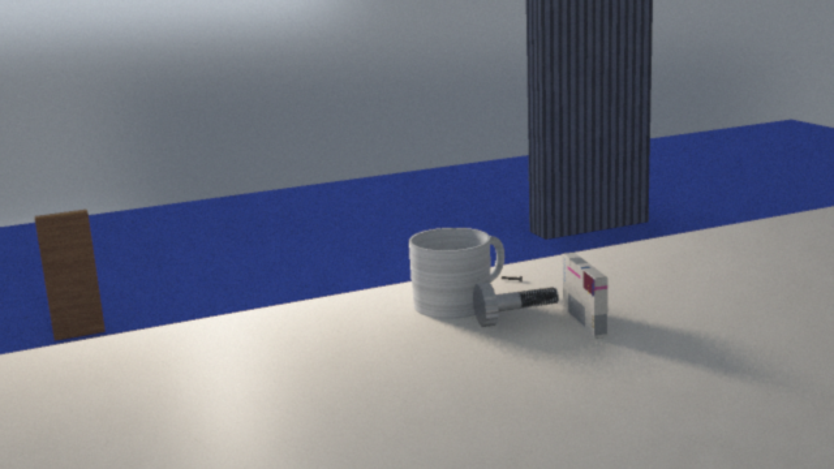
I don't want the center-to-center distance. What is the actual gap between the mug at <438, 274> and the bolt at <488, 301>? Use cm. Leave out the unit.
0.6
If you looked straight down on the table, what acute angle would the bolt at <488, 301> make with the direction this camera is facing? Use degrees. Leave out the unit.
76
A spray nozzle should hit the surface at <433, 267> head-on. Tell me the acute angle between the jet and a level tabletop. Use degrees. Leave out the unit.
0
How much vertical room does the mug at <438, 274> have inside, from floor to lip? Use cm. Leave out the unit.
7.3
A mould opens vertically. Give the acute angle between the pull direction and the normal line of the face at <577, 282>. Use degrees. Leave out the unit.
90
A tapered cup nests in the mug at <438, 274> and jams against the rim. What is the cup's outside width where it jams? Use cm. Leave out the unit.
8.8
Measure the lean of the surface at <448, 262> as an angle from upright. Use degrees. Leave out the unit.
0
